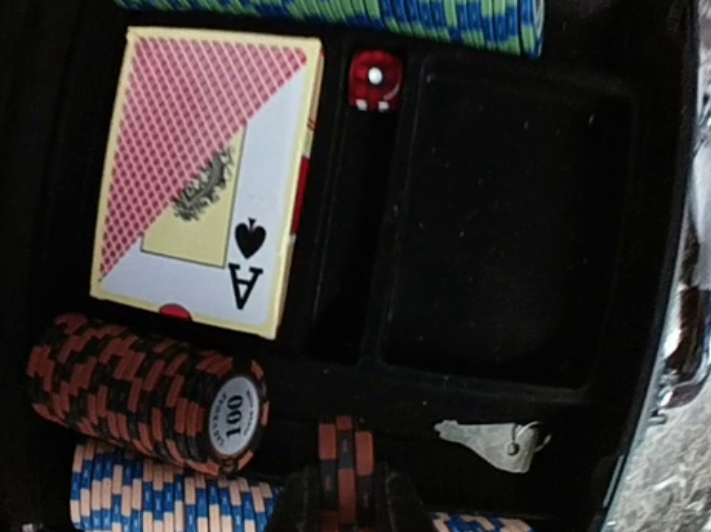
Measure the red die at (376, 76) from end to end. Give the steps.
Real span ≈ 1.8 cm
Opposite edges: (376, 51), (376, 109)
Apparent span = 109 - 51 = 58 px
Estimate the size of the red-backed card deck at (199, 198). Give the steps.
Real span ≈ 8.8 cm
Opposite edges: (180, 315), (227, 33)
Apparent span = sqrt((227 - 180)^2 + (315 - 33)^2) = 286 px
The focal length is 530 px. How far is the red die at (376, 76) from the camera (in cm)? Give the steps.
Distance = focal length * real span / apparent span = 530 * 1.8 / 58 = 16.4 cm
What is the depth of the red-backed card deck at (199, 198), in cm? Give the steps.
Distance = focal length * real span / apparent span = 530 * 8.8 / 286 = 16.3 cm
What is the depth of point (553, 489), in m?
0.153
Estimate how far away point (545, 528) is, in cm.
14.7
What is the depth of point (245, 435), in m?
0.160
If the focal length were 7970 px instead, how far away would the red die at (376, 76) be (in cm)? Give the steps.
Distance = focal length * real span / apparent span = 7970 * 1.8 / 58 = 247.3 cm
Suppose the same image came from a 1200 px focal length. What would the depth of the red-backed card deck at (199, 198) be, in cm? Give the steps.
Distance = focal length * real span / apparent span = 1200 * 8.8 / 286 = 36.9 cm
